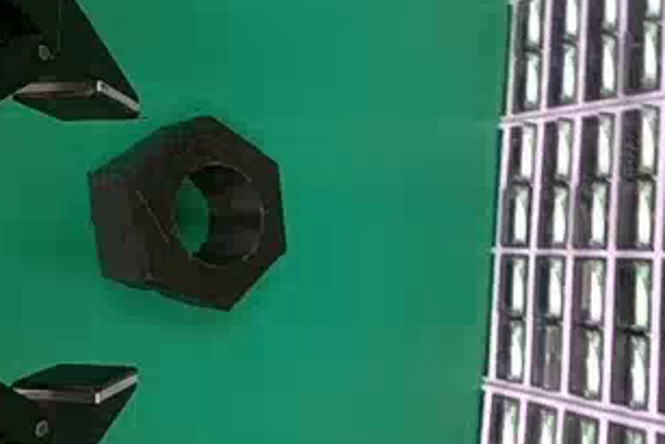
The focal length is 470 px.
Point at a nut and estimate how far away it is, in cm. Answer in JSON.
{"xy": [137, 224], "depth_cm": 20.4}
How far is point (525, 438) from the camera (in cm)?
52.7
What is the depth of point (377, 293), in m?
0.406
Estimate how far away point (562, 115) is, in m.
0.549
